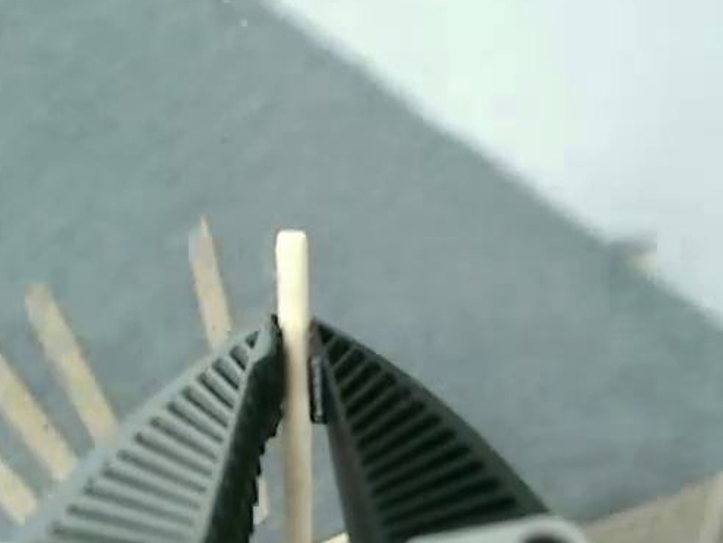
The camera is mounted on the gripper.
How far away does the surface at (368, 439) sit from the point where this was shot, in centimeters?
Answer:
9.8
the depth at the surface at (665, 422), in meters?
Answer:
0.471
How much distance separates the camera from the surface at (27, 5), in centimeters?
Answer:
49.5
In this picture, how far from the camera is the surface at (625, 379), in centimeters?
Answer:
48.1
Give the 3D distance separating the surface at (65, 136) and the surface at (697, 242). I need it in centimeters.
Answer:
45.4
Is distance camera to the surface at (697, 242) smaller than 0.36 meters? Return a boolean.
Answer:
False
